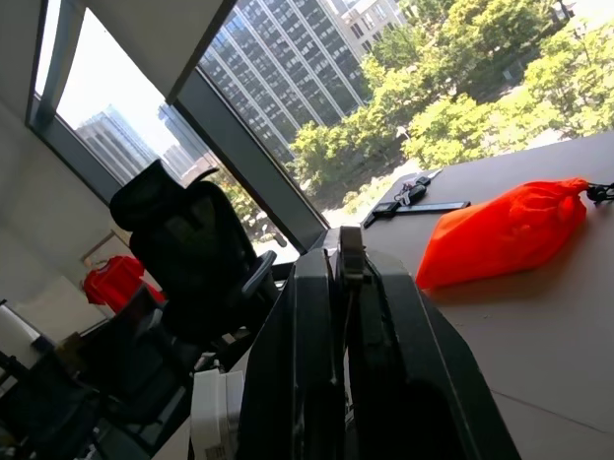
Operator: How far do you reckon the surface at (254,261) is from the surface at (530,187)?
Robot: It's about 921 millimeters.
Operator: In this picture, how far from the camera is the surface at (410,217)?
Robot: Around 710 millimeters.
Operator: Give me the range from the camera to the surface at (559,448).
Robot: 268 millimeters from the camera.
